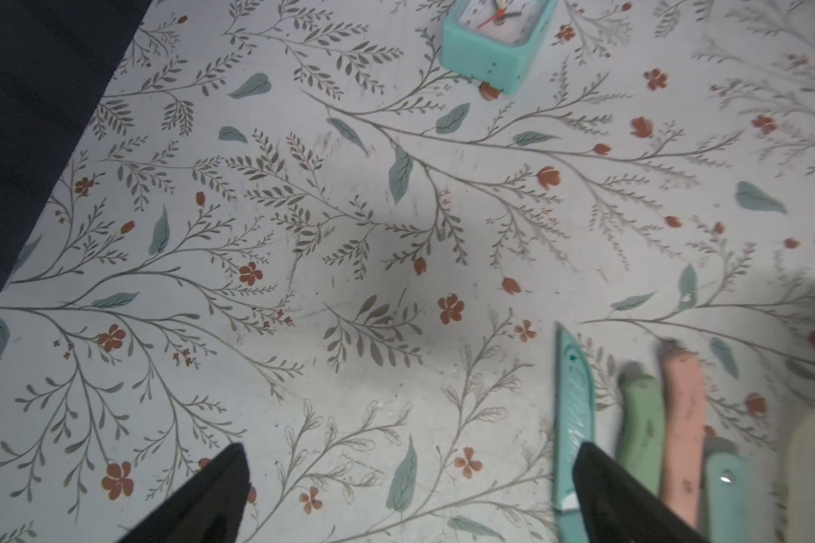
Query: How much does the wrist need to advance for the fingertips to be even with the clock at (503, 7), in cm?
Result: About 21.0 centimeters
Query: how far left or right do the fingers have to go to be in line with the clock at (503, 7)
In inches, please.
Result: 2.5 inches to the right
